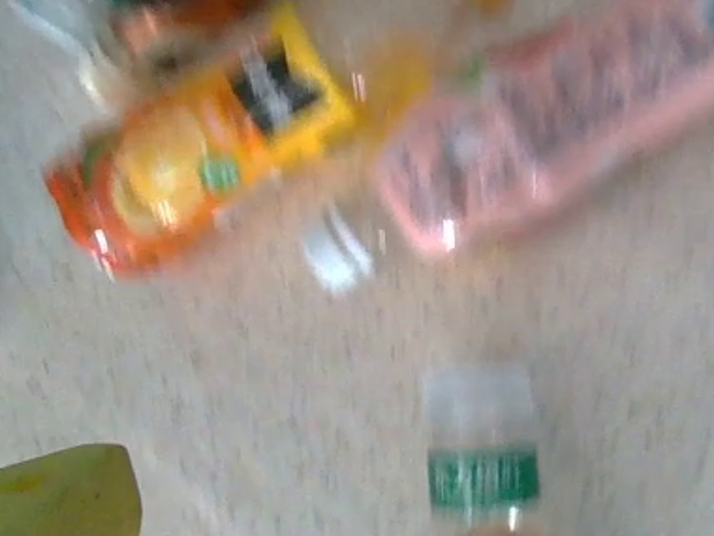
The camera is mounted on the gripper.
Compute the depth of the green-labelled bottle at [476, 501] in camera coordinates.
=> About 24.2 cm
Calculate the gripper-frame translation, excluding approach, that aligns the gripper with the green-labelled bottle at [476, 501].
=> 0.9 cm to the right; 12.1 cm down
